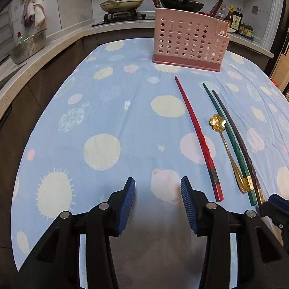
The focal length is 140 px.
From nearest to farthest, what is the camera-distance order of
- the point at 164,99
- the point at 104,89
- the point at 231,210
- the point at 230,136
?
the point at 231,210, the point at 230,136, the point at 164,99, the point at 104,89

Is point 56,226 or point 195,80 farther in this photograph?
point 195,80

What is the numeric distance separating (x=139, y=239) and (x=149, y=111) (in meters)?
0.169

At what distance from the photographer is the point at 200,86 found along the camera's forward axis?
0.239 meters

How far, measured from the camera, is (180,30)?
0.705 feet

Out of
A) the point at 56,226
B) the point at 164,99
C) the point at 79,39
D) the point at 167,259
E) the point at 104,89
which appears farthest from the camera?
the point at 79,39

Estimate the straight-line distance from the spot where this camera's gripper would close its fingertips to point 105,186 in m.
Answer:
0.059

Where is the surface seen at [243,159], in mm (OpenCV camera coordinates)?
(131, 21, 147)

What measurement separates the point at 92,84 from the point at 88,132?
0.420 feet

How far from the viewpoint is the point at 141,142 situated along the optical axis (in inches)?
6.72

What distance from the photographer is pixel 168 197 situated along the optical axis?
0.134m

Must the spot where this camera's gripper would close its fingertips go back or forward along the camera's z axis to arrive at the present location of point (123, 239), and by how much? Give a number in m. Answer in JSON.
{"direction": "back", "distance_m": 0.018}

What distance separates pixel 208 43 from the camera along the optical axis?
0.232m

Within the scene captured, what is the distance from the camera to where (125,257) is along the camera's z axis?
0.101 metres

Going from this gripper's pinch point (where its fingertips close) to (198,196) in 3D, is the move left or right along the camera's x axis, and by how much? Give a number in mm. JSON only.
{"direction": "right", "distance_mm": 26}

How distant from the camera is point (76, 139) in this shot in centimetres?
17.6

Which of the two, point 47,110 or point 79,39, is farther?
point 79,39

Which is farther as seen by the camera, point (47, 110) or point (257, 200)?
point (47, 110)

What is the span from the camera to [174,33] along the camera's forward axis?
225 mm

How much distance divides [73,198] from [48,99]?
0.505 m

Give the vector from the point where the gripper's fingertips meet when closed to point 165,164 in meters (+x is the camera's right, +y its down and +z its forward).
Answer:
(0.013, -0.012, 0.025)

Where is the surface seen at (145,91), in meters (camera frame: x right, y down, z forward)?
(0.001, -0.093, 0.227)

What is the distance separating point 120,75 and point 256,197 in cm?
31.9

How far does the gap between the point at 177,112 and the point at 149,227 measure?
0.160 meters

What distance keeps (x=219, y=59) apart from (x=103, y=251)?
40.3 centimetres

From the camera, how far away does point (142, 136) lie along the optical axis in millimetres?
176

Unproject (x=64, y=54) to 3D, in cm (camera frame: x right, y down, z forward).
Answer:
(-39.7, -43.0, 47.1)
